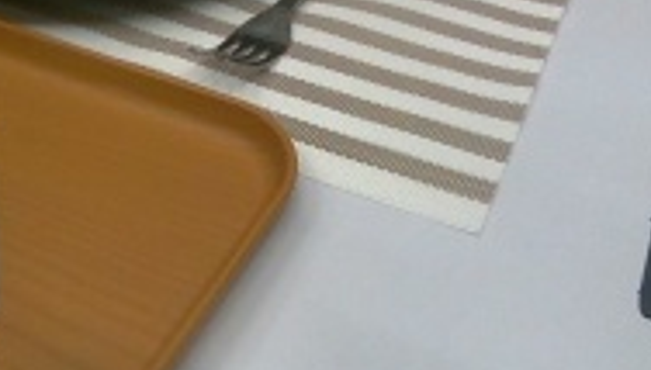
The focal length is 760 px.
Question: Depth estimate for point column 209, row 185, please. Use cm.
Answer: 23.7 cm

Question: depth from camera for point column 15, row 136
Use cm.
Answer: 24.6 cm

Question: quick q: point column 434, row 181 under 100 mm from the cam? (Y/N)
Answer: N

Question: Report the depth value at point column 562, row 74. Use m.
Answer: 0.304 m

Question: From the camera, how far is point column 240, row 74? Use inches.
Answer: 11.3 in

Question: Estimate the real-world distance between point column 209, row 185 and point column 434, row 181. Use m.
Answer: 0.074 m

